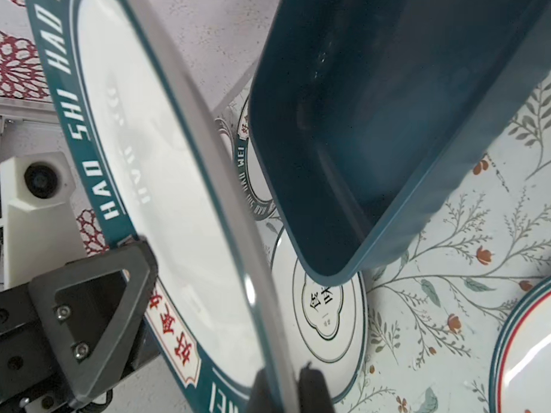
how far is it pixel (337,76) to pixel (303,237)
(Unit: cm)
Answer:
16.7cm.
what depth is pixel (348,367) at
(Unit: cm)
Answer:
39.5cm.
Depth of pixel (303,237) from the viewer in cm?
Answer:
35.6cm.
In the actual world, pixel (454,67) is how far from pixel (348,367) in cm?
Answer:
27.1cm.
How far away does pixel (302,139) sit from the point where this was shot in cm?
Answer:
44.6cm.
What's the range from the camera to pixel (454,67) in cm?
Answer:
28.2cm.
